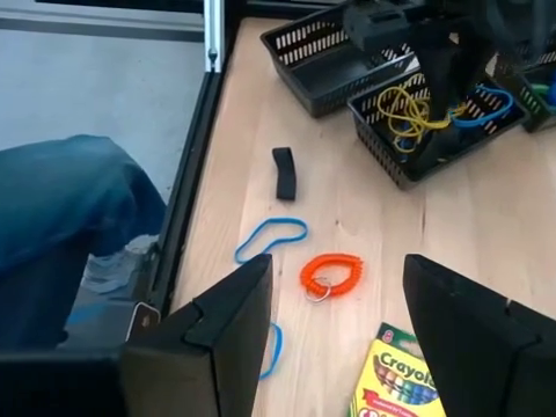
What distance is the surface at (477, 305) from the camera at (cm)? No need to be exact. Tell me briefly.
The depth at the surface at (477, 305) is 7 centimeters.
Give me the range from the camera to the surface at (144, 321). [cm] No need to be exact. Answer in a sentence.
The distance between the camera and the surface at (144, 321) comes out to 31 centimeters.
What is the depth value of the surface at (268, 346) (cm)? No need to be exact. Answer in a sentence.
The range from the camera to the surface at (268, 346) is 33 centimeters.
What's the depth of the surface at (512, 182) in this frame (cm)? No need to be exact. Tell me briefly.
The depth of the surface at (512, 182) is 39 centimeters.
i need the depth for the surface at (146, 168)
[cm] No need to be exact. Answer in a sentence.
The surface at (146, 168) lies at roughly 139 centimeters from the camera.
What's the z-distance of the surface at (232, 146) from the camera (cm)? No need to be exact. Tell me briefly.
The surface at (232, 146) sits 43 centimeters from the camera.
Estimate the camera's range to the surface at (198, 200). [cm] No need to be exact. Tell me briefly.
The depth at the surface at (198, 200) is 40 centimeters.
